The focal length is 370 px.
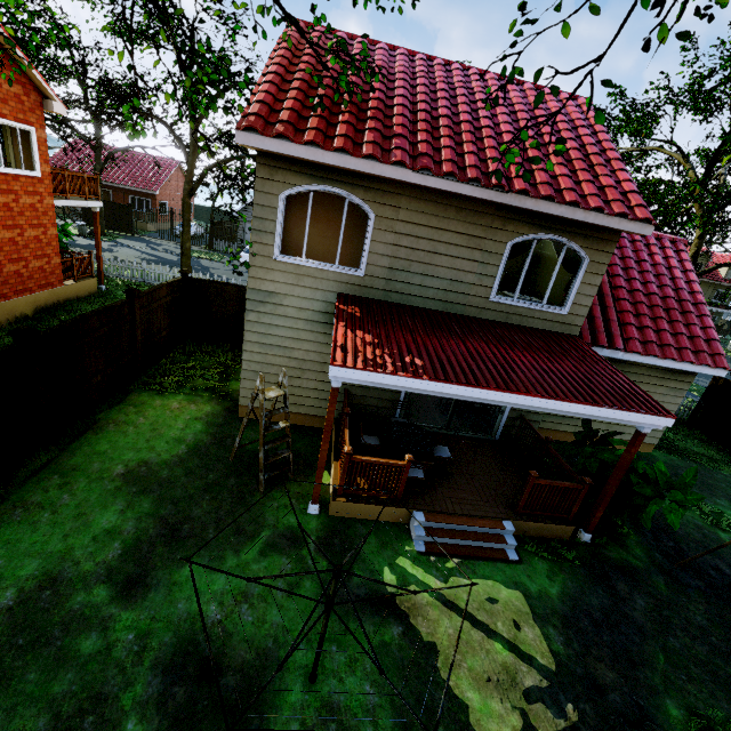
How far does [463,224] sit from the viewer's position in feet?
26.0

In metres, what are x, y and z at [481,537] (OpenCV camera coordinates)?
(2.20, 3.26, 6.94)

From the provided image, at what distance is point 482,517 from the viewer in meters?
7.22

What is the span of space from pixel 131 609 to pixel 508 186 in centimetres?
936

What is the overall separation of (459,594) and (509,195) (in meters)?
7.36

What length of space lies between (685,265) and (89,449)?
17174 mm

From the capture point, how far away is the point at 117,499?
20.9ft

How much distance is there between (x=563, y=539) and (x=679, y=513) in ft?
6.77

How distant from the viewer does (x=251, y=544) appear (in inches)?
239

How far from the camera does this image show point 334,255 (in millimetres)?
10898

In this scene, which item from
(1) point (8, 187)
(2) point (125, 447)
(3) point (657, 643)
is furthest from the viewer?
(1) point (8, 187)

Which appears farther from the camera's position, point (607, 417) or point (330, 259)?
point (330, 259)

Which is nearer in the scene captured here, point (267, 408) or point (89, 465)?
point (89, 465)

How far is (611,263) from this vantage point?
11188mm

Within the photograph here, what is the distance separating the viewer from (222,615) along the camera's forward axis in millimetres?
4973

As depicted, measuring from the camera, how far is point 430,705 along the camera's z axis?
14.7 ft

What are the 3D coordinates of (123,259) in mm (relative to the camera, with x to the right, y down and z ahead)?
(-15780, -6901, 23875)

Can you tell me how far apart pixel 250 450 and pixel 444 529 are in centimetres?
447

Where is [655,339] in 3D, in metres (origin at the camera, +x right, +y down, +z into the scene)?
(8.10, -0.72, 10.22)

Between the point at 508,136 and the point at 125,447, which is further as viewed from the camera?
the point at 508,136

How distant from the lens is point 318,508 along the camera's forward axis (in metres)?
7.02

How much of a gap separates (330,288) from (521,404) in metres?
4.68

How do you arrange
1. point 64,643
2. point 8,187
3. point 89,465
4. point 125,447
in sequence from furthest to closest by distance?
1. point 8,187
2. point 125,447
3. point 89,465
4. point 64,643
